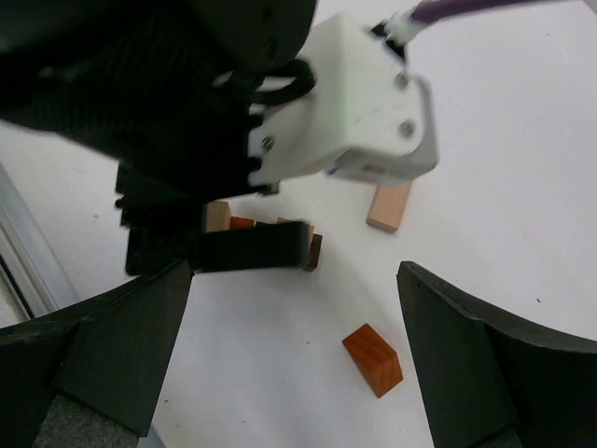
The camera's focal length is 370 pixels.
> Pixel <541, 259> closer than pixel <440, 399>?
no
> Would you say pixel <288, 77> is behind pixel <505, 208>, depth-wise, from the camera's view?
no
> Checking: how far is pixel <60, 355> from my camera right now? In centimeters, please.
around 7.3cm
> Depth to pixel <537, 350>, please. In centimeters, please.
around 6.1cm
> Check: pixel <354, 396> nearer than 20cm to camera?
no
> Using depth, how far is pixel <288, 77> from pixel <537, 350>? In centimeters, please.
around 11.5cm
